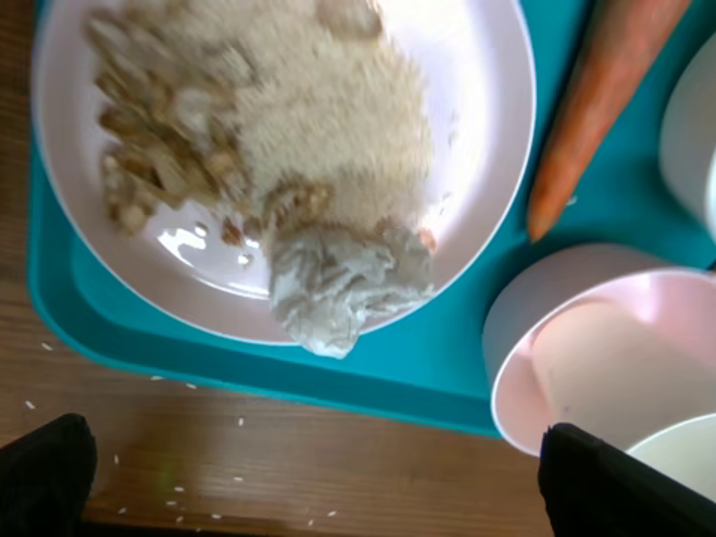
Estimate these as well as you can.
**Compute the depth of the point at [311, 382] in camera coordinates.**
About 10.5 in.

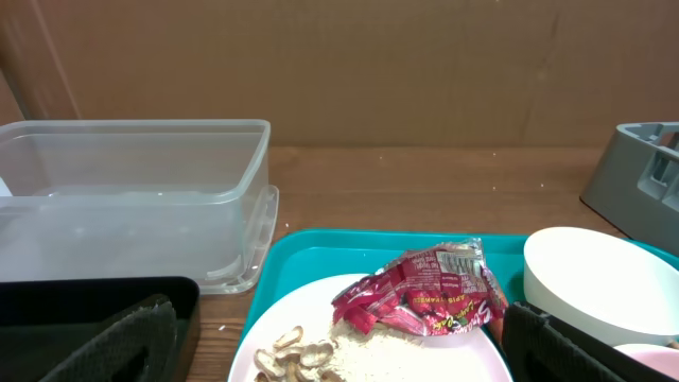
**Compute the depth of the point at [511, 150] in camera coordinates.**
About 23.8 in.

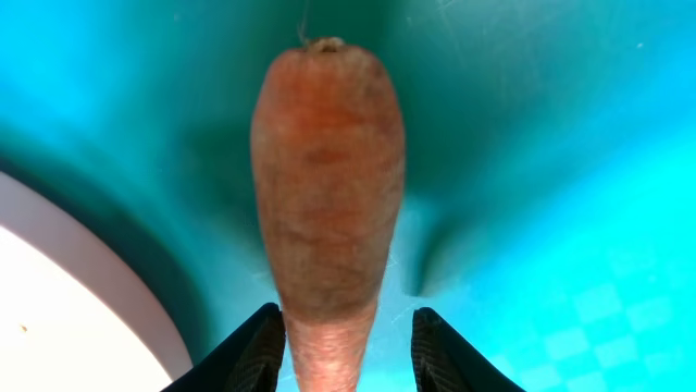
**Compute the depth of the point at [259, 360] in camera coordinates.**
About 2.9 in.

